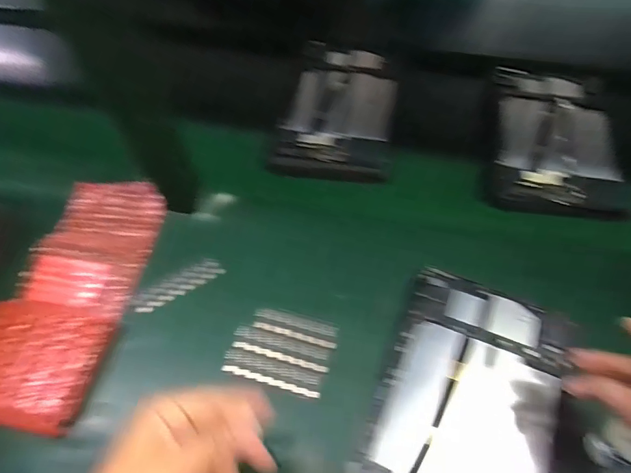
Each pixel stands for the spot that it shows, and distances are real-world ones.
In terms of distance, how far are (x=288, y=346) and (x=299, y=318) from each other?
0.033 meters

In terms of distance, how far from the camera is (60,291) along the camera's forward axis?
46.2 centimetres

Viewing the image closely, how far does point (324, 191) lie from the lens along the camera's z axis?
627mm

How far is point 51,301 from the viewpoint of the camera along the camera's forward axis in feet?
1.487

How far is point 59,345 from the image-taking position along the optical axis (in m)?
0.419

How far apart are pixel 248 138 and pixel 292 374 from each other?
0.381 meters

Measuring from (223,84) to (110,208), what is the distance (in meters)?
0.469

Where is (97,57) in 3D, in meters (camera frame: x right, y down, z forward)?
(-0.429, -0.353, 0.862)

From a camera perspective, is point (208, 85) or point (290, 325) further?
point (208, 85)

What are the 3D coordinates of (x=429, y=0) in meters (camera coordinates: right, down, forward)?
(0.220, -0.455, 0.810)

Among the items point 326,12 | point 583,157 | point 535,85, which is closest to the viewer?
point 583,157

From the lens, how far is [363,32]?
86.2 centimetres

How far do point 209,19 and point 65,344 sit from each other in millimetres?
694

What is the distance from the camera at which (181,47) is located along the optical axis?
0.878 metres

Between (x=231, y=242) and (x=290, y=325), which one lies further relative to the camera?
(x=231, y=242)

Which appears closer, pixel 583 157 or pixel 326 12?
pixel 583 157

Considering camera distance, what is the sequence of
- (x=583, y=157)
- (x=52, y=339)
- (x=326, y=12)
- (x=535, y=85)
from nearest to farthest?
1. (x=52, y=339)
2. (x=583, y=157)
3. (x=535, y=85)
4. (x=326, y=12)

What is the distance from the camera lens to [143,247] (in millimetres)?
497

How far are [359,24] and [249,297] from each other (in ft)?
1.951

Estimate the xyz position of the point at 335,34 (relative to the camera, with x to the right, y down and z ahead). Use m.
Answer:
(0.042, -0.408, 0.861)

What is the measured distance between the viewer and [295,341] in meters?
0.428

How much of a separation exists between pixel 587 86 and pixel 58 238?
714mm

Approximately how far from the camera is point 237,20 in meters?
0.857
